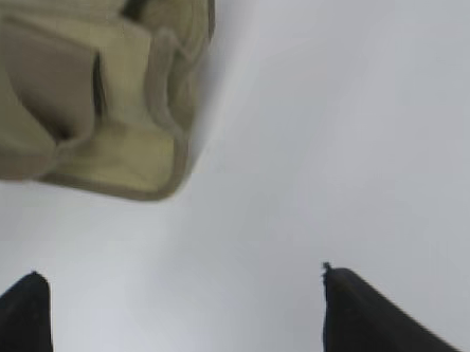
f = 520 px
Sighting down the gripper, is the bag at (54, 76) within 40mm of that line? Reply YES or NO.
NO

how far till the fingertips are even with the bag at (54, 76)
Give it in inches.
approx. 6.4in

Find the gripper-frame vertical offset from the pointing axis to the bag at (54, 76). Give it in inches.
up by 1.0in

